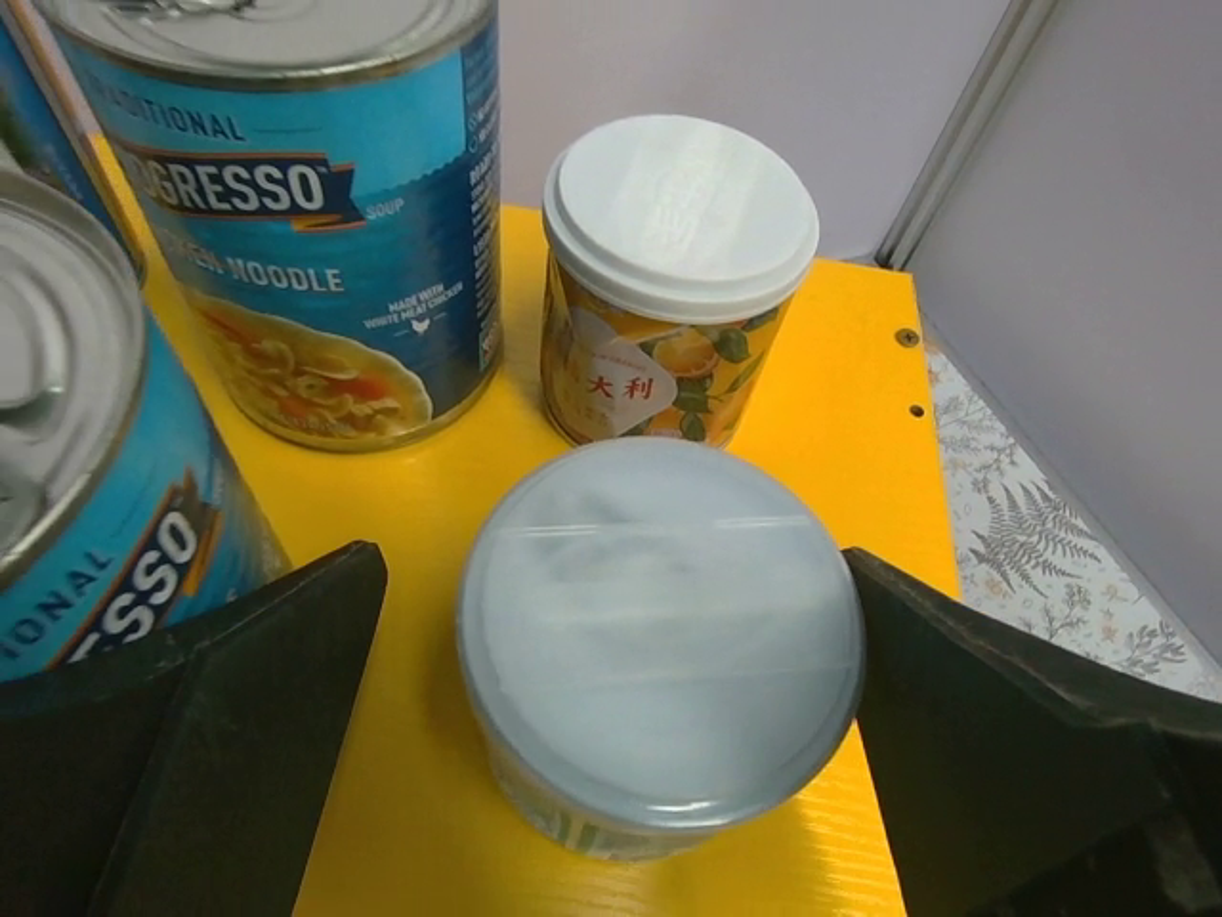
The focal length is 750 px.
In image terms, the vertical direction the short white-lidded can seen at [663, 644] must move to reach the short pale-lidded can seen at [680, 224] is up.
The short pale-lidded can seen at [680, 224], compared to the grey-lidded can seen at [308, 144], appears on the right side in the image.
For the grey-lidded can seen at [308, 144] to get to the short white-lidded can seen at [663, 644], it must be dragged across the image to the right.
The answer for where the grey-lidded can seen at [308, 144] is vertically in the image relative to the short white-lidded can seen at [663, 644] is up.
